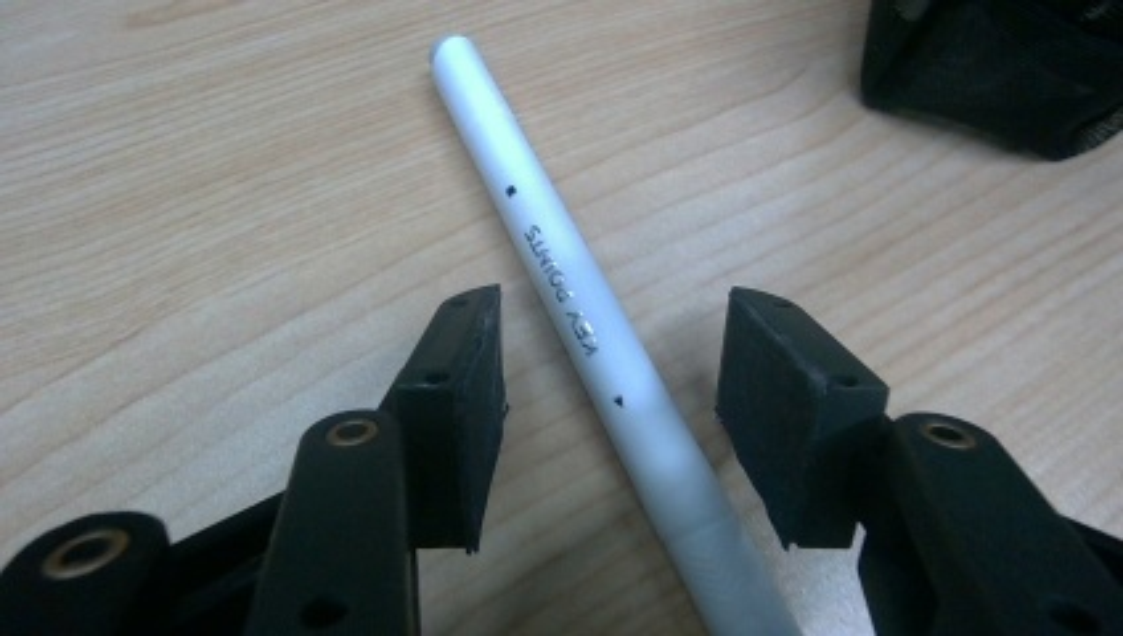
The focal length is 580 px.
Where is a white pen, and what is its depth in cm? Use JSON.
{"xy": [719, 563], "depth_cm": 8.0}
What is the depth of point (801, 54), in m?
0.15
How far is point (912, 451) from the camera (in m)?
0.06
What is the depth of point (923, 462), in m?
0.06
